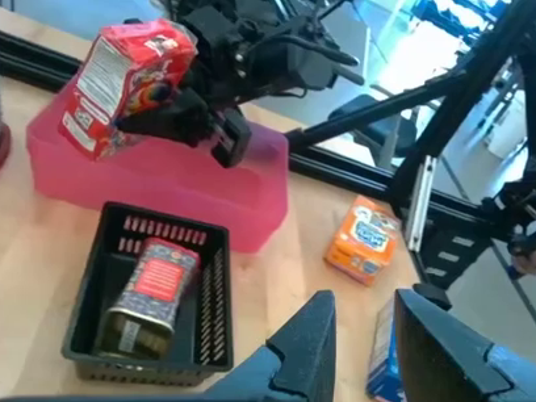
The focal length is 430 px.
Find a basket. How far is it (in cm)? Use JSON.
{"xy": [204, 331], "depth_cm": 36.0}
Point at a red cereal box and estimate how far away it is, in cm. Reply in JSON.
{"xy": [142, 53], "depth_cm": 32.7}
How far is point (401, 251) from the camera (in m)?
0.630
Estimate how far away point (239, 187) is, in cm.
55.4
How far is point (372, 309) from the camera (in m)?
0.507
